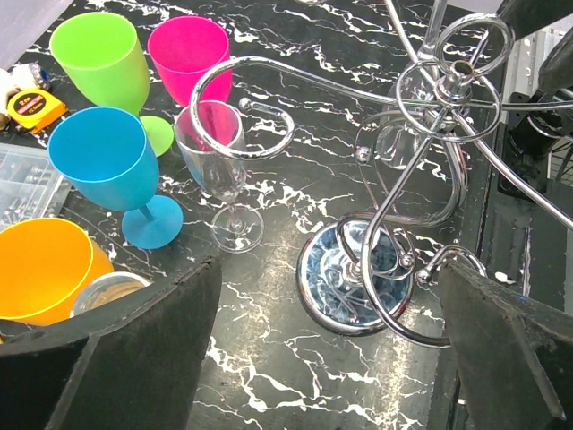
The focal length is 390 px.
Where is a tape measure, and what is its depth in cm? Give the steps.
Position in the image: (36, 107)
Endpoints: (19, 124), (50, 93)
Size in the image = sqrt((50 - 19)**2 + (124 - 93)**2) = 44 px
Real size ~ 5.8 cm
Depth = focal length * real size / size in the image = 390 * 5.8 / 44 = 51.4 cm
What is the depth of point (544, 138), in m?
0.551
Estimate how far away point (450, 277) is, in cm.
13.4
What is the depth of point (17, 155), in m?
0.465
